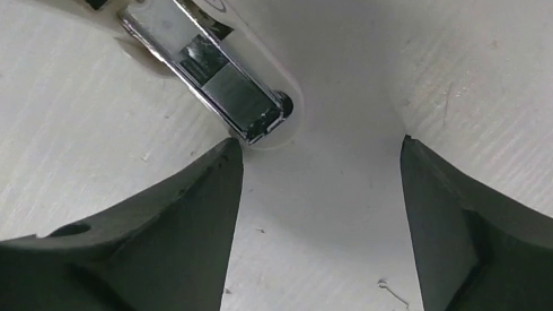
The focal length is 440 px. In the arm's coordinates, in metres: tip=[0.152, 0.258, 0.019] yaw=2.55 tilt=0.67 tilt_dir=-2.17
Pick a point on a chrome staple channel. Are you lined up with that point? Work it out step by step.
Chrome staple channel: at (207, 77)
Where the gripper would land if lowered straight down: (322, 145)
Error right in the picture ≈ -0.035 m
Error up in the picture ≈ 0.027 m
Picture right, in the arm's axes = (cos(yaw), sin(yaw)) = (cos(2.55), sin(2.55)) = (-0.830, 0.558)
Picture up, in the arm's axes = (-sin(yaw), cos(yaw)) = (-0.558, -0.830)
Move = error right × picture right + error up × picture up = -0.035 × (-0.830, 0.558) + 0.027 × (-0.558, -0.830) = (0.014, -0.042) m
Goal = tip + move = (0.152, 0.258) + (0.014, -0.042) = (0.166, 0.216) m
Distance to move = √(0.014² + (-0.042)²) = 0.044 m
Lined up (within 0.02 m)? 0.044 ≥ 0.02, so no
